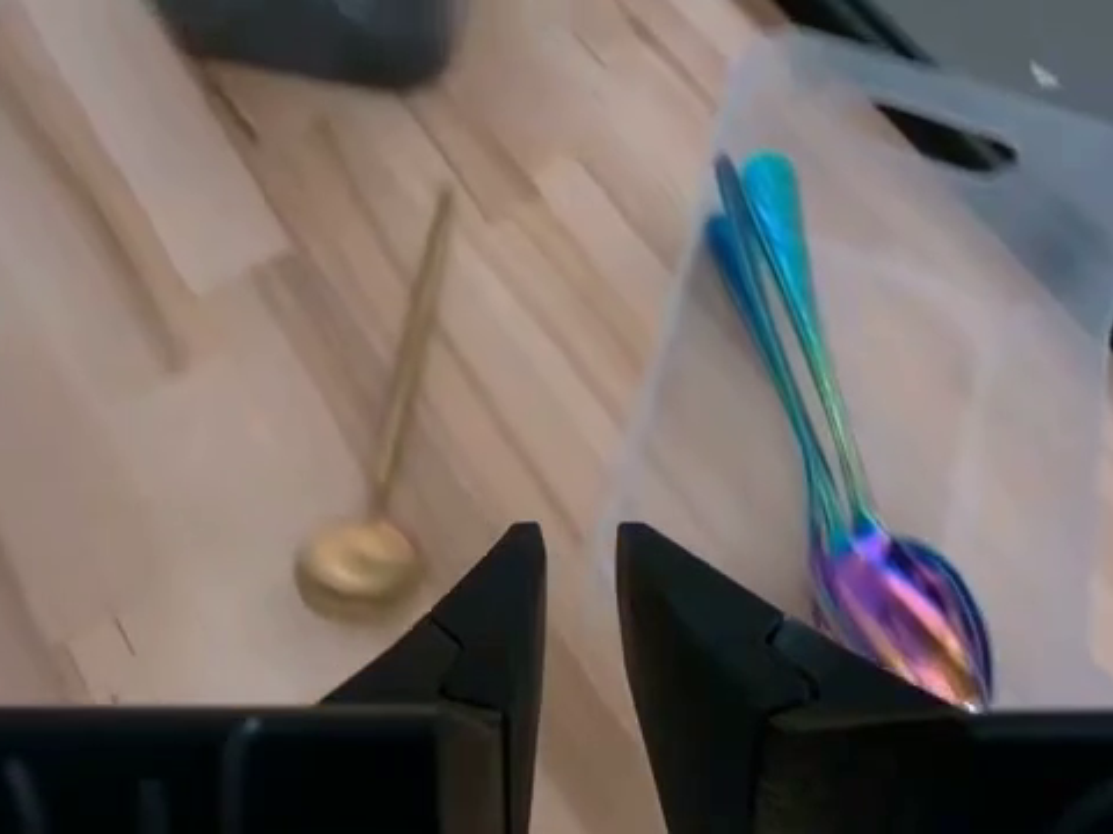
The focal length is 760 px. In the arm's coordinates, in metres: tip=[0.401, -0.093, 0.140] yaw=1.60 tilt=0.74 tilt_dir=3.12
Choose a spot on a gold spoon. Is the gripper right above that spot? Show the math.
Gold spoon: at (386, 464)
Spot straight below the gripper: (532, 641)
Error right in the picture: about -0.051 m
Error up in the picture: about 0.060 m
Picture right, in the arm's axes = (cos(yaw), sin(yaw)) = (cos(1.60), sin(1.60)) = (-0.029, 1.000)
Picture up, in the arm's axes = (-sin(yaw), cos(yaw)) = (-1.000, -0.029)
Move = error right * picture right + error up * picture up = -0.051 * (-0.029, 1.000) + 0.060 * (-1.000, -0.029) = (-0.059, -0.053) m
Goal = tip + move = (0.401, -0.093) + (-0.059, -0.053) = (0.342, -0.146) m
Length of the move = sqrt((-0.059)^2 + (-0.053)^2) = 0.079 m
Lined up (within 0.02 m)? 0.079 >= 0.02, so no
